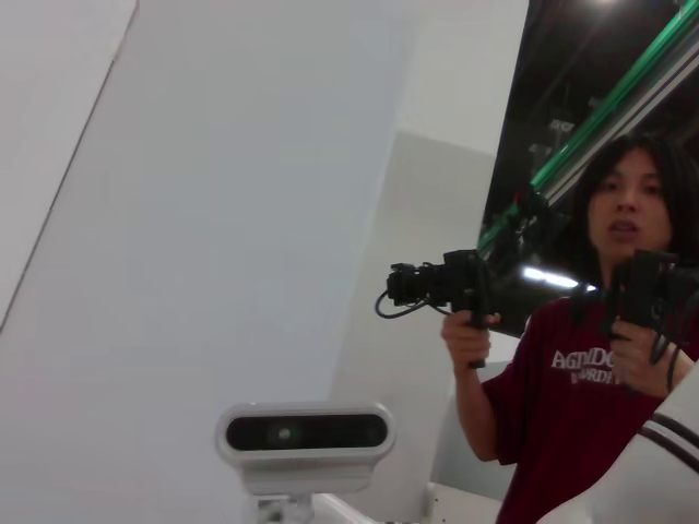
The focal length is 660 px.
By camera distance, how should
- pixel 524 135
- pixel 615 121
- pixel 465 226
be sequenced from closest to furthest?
1. pixel 465 226
2. pixel 615 121
3. pixel 524 135

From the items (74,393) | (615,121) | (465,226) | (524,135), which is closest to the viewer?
(74,393)

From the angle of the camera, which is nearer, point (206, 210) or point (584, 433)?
point (206, 210)

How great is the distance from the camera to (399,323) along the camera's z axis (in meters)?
1.964

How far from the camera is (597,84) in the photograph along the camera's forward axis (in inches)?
189.67

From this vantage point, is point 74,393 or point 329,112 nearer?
point 74,393

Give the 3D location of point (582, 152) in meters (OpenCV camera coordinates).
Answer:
(1.661, -0.785, 4.639)

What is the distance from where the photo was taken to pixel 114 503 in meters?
0.751

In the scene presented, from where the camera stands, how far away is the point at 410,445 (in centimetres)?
185.8

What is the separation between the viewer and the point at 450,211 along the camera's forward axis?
2.074 metres

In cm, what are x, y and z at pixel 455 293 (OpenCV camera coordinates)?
(17.3, 4.2, 101.5)

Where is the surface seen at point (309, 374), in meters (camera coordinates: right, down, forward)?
(-0.041, 0.136, 0.827)

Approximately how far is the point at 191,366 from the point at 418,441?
3.900 ft

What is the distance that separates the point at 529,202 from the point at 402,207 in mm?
686

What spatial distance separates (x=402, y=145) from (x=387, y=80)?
1.170 m

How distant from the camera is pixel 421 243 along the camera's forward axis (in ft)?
6.675

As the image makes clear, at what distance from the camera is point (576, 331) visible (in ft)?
3.719

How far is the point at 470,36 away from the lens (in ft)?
7.464

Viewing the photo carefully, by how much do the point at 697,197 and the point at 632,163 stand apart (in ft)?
0.374

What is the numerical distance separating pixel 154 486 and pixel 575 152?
445.9cm

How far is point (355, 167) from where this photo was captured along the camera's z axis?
3.020ft

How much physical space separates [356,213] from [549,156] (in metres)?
5.194

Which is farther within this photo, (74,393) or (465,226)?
(465,226)
